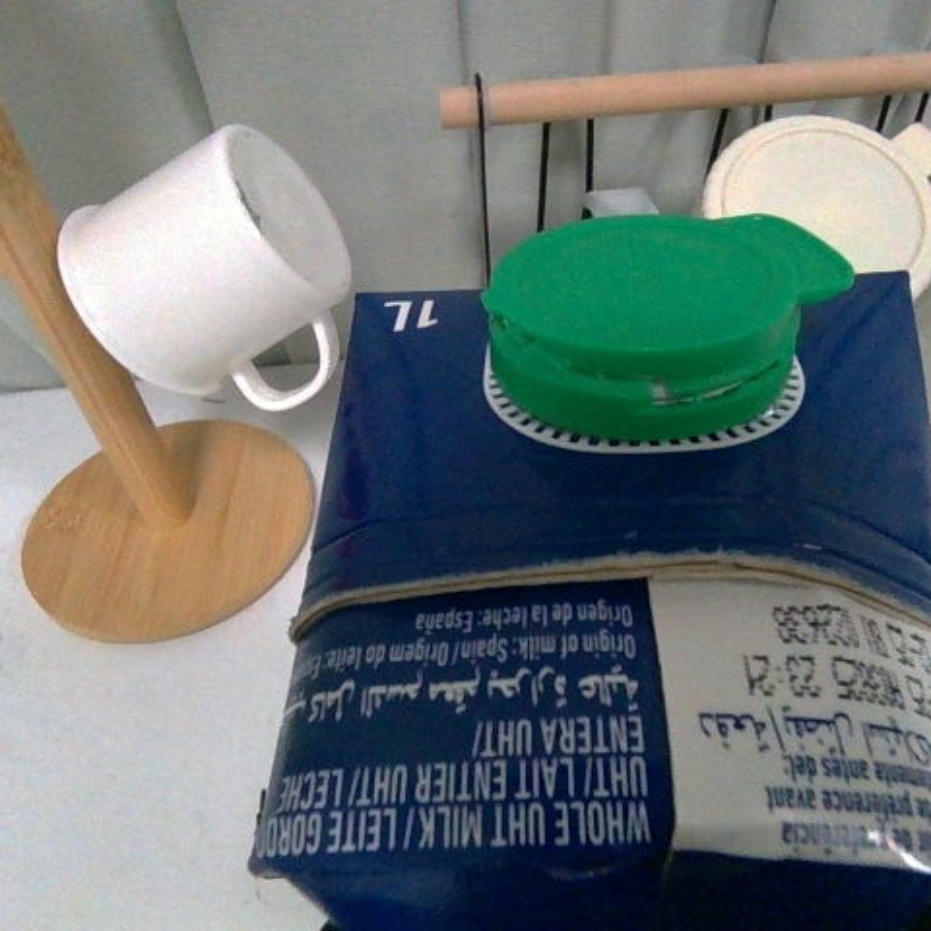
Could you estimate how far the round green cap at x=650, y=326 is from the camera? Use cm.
Roughly 7.3 cm
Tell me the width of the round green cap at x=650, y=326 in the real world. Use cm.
Roughly 3.1 cm
